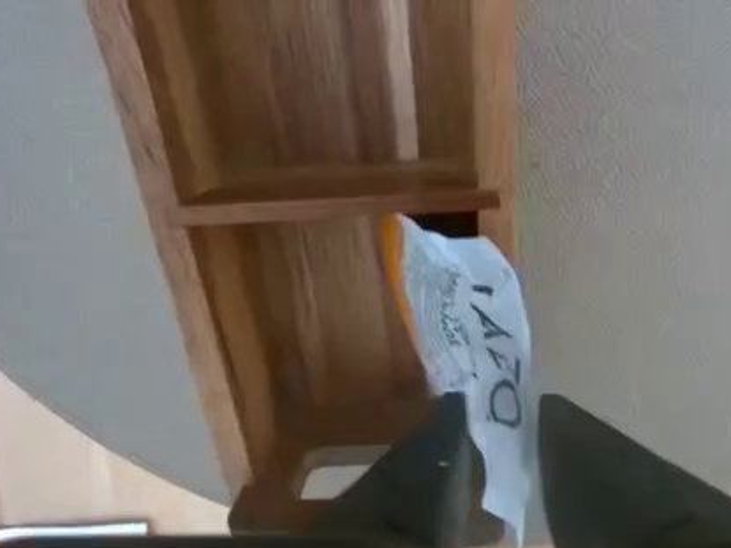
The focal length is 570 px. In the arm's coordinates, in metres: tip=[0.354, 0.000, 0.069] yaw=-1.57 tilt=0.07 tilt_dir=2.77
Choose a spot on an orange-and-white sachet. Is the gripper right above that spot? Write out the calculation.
Orange-and-white sachet: at (467, 326)
Going straight down, the gripper lands at: (509, 417)
Offset right in the picture ≈ -0.009 m
Offset up in the picture ≈ 0.016 m
Picture right, in the arm's axes = (cos(yaw), sin(yaw)) = (cos(-1.57), sin(-1.57)) = (0.001, -1.000)
Picture up, in the arm's axes = (-sin(yaw), cos(yaw)) = (1.000, 0.001)
Move = offset right × picture right + offset up × picture up = -0.009 × (0.001, -1.000) + 0.016 × (1.000, 0.001) = (0.016, 0.009) m
Target = tip + move = (0.354, 0.000) + (0.016, 0.009) = (0.370, 0.009) m
Distance to move = √(0.016² + 0.009²) = 0.018 m
Lined up (within 0.02 m)? 0.018 < 0.02, so yes
